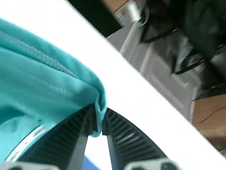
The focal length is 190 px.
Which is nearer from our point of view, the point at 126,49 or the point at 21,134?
the point at 21,134

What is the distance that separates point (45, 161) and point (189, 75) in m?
1.991

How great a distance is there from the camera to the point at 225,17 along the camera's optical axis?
1547 mm

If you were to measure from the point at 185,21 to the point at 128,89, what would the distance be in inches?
47.79

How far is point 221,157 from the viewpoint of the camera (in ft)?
1.528

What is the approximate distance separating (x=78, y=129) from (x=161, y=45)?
1.766 metres

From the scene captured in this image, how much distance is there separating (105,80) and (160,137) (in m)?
0.153

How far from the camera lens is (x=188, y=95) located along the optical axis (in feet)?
5.910

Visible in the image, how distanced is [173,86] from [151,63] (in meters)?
0.310

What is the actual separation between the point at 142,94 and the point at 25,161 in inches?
11.67

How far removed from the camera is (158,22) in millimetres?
1787

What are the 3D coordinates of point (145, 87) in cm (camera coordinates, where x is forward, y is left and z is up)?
(37.5, -6.6, -0.5)

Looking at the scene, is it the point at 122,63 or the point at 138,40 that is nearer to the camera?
the point at 122,63

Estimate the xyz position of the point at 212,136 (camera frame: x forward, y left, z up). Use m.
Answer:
(1.604, -0.833, -0.432)

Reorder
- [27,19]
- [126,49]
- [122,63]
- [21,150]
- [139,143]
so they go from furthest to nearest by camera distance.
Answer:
[126,49]
[122,63]
[27,19]
[21,150]
[139,143]

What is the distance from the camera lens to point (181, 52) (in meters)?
1.934

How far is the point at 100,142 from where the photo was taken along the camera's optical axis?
27.9 cm

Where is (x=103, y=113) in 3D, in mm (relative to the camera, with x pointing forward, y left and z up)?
(128, 7, -19)

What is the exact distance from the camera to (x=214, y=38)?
5.180 feet

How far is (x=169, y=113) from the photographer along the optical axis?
0.397 metres

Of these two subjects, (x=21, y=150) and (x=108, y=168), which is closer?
(x=21, y=150)

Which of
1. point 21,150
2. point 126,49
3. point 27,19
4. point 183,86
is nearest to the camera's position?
point 21,150

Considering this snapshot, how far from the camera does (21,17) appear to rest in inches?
10.15
